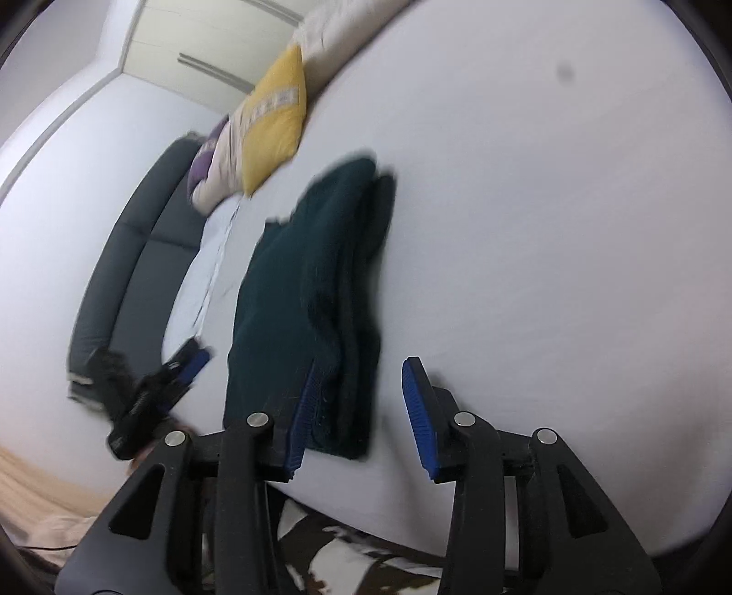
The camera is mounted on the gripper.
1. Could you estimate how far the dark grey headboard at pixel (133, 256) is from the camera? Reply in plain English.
From where the picture was taken, the dark grey headboard at pixel (133, 256) is about 50.6 inches away.
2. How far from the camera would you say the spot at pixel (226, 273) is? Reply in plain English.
From the lens, the spot at pixel (226, 273) is about 23.8 inches away.
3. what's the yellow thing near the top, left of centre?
a yellow cushion or pillow
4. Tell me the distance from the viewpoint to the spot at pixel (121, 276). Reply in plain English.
Measured from the camera, the spot at pixel (121, 276) is 48.4 inches away.
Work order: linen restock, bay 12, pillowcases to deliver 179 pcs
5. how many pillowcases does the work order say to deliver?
The work order says 179 pcs.
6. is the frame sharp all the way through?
No, it's a bit soft overall, and the background and the left side are blurry.
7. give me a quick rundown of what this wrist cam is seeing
A wide, tilted fisheye view over a white surface that looks like a bed, with a dark green folded cloth lying on it. Black gripper fingers with blue tips are at the bottom, and another black and blue gripper shows at the left. Cushions, including a yellow one, and a dark grey padded panel are in the background.
